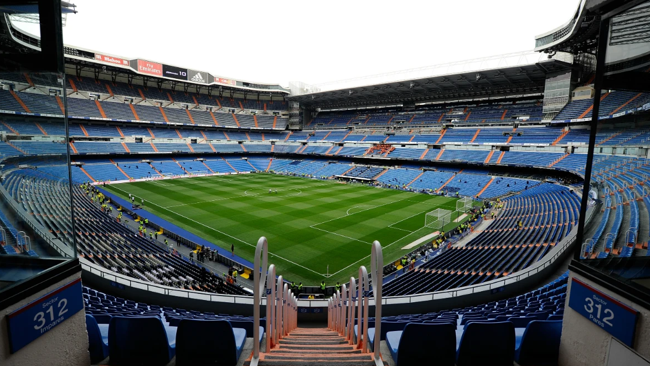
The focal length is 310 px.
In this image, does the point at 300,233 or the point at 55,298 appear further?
the point at 300,233

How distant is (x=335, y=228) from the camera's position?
84.5ft

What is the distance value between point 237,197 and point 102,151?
29.6 meters

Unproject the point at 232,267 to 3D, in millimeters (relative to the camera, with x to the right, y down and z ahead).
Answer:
(-5272, 4827, 17849)

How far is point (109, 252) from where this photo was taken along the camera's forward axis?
1599 centimetres

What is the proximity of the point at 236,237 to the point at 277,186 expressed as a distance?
73.1 ft

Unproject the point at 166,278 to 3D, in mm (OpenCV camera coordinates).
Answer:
(-7281, 4384, 14331)

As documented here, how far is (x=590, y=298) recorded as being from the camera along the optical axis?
104 inches

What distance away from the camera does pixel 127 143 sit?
181ft

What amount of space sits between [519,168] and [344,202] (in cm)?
2618

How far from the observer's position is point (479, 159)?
153ft

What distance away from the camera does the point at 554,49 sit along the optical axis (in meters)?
36.1

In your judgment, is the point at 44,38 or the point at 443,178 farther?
the point at 443,178

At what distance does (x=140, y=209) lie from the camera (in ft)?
97.8

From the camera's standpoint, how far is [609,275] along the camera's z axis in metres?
2.57

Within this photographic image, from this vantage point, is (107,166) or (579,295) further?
(107,166)

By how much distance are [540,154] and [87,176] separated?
6157cm

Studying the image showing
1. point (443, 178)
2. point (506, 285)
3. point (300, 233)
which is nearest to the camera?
point (506, 285)

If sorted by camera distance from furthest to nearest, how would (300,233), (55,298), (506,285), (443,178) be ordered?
(443,178)
(300,233)
(506,285)
(55,298)

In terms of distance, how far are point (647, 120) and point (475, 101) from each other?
57.5 m

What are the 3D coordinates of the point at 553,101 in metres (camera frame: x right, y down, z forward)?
(31.87, -11.40, 43.49)

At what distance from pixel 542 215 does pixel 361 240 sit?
13.2m

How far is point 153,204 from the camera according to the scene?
1253 inches
